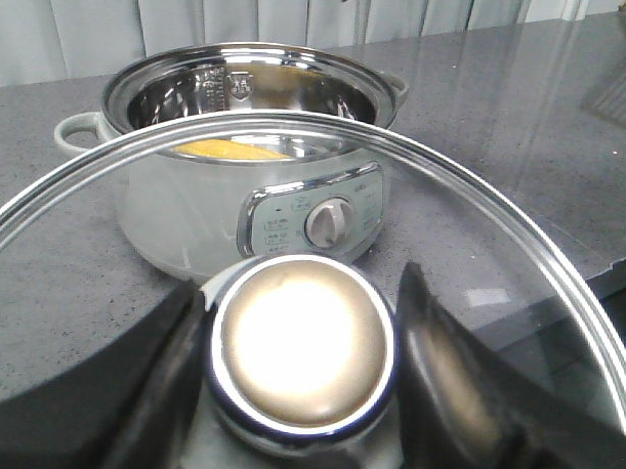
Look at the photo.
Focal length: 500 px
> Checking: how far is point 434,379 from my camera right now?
95 mm
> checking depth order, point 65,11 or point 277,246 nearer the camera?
point 277,246
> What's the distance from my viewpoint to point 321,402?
101 mm
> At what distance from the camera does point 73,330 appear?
382 mm
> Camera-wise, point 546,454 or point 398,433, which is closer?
point 546,454
